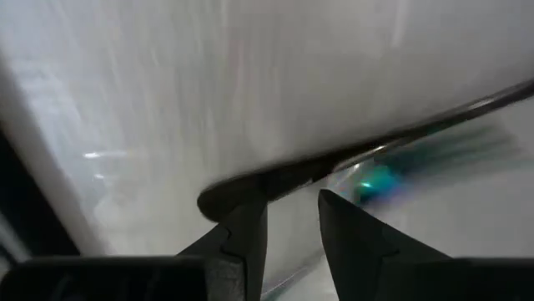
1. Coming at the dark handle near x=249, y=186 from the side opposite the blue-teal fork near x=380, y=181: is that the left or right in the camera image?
left
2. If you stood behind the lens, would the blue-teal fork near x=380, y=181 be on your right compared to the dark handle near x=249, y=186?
yes
